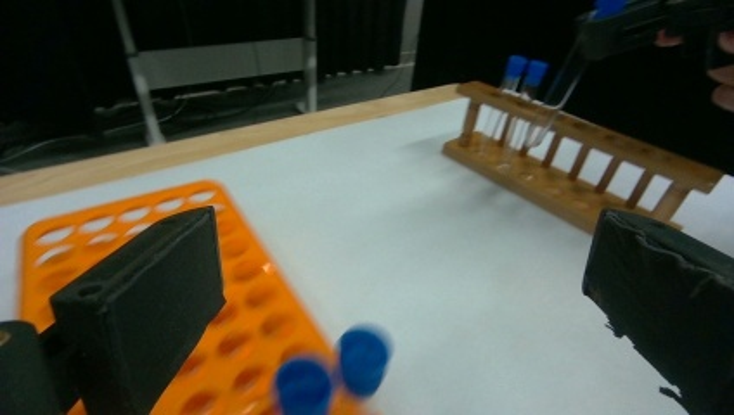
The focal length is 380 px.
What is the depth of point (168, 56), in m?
1.510
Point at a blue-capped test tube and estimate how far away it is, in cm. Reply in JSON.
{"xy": [518, 61], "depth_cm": 36.1}
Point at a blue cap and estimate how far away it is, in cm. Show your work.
Pixel: (302, 376)
Edges: (276, 386), (331, 386)
Apparent size = 331 − 276 = 55 px
Physical size ≈ 1.4 cm
Depth = focal length × physical size ÷ apparent size = 380 × 1.4 ÷ 55 = 9.7 cm
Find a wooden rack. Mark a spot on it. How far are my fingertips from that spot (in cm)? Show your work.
Where the fingertips would meet: at (399, 233), depth ≈ 11.4 cm
Wooden rack: at (573, 199), depth ≈ 37.4 cm
Ahead = object depth − fingertip depth = 37.4 − 11.4 = 26.0 cm
Right of the fingertips ≈ 19.7 cm
Down from the fingertips ≈ -1.6 cm
Total distance = √(ahead² + right² + down²) = √(26.0² + 19.7² + (-1.6)²) = 32.7 cm
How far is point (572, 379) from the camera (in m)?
0.234
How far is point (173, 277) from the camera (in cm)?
7.0
